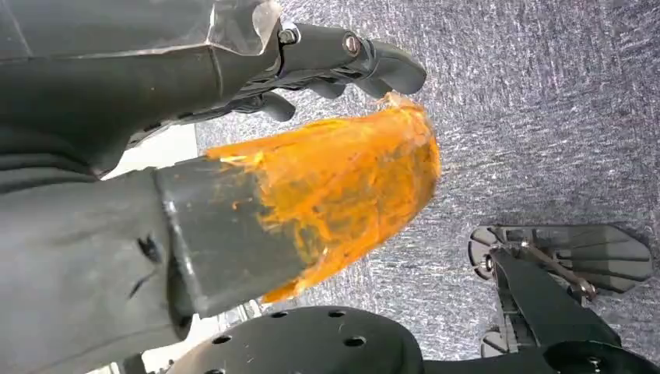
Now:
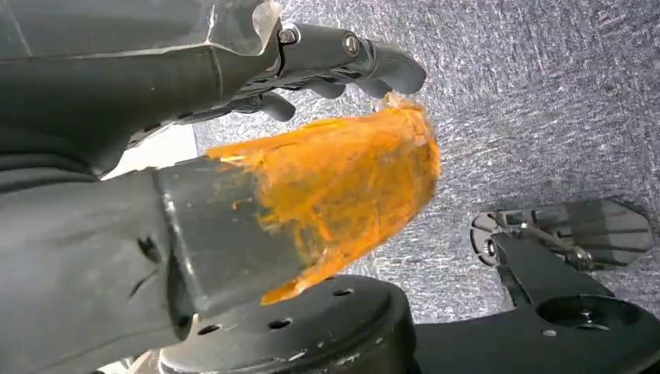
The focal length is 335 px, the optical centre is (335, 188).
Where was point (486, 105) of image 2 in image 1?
[496, 118]
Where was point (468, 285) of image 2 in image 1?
[461, 296]
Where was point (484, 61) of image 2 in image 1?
[498, 72]
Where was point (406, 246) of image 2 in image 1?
[402, 251]
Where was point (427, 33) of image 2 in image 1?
[442, 38]
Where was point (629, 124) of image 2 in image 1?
[640, 151]
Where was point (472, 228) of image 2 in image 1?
[471, 240]
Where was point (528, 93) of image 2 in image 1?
[539, 110]
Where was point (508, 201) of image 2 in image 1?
[509, 216]
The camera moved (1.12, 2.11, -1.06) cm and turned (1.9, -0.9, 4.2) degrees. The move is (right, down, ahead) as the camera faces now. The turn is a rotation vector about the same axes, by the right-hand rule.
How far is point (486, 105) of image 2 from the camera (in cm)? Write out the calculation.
Same point in image 1: (496, 118)
Lens distortion: small
Corrected for the turn = (496, 118) rotated by (-1.9, 0.9, -4.2) degrees = (496, 117)
Parallax in y = 117 - 105 = 12 px
Pixels from centre = 117 - 188 = -71 px
Depth = (focal length * move down - pixels from centre * move ahead) / parallax = (335 * 2.11 - (-71) * (-1.06)) / 12 = (706.85 - 75.26) / 12 = 631.59 / 12 = 52.6 cm
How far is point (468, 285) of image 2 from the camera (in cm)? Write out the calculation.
Same point in image 1: (461, 296)
Lens distortion: small
Corrected for the turn = (461, 296) rotated by (-1.9, 0.9, -4.2) degrees = (477, 299)
Parallax in y = 299 - 285 = 14 px
Pixels from centre = 299 - 188 = 111 px
Depth = (focal length * move down - pixels from centre * move ahead) / parallax = (335 * 2.11 - 111 * (-1.06)) / 14 = (706.85 - (-117.66)) / 14 = 824.51 / 14 = 58.9 cm
